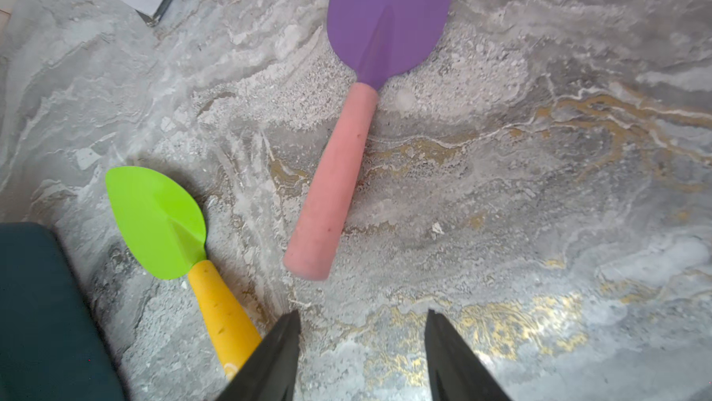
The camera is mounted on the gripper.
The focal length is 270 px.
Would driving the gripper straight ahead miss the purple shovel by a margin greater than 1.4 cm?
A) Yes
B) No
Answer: A) Yes
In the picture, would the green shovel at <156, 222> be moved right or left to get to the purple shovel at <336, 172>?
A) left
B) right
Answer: B) right
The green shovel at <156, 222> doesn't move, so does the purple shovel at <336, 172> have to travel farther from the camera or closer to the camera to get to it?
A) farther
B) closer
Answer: A) farther
